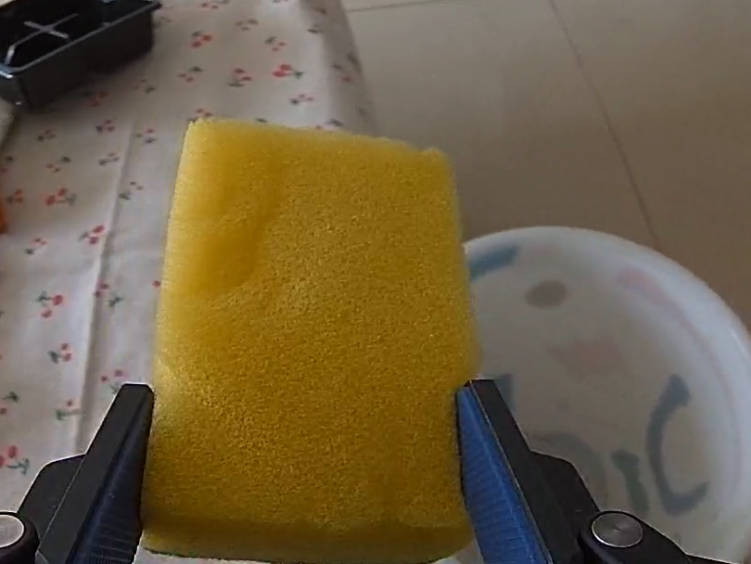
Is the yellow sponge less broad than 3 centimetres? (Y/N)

N

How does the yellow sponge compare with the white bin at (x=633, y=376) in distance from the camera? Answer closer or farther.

closer

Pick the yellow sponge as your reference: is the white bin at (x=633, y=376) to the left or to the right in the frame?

right

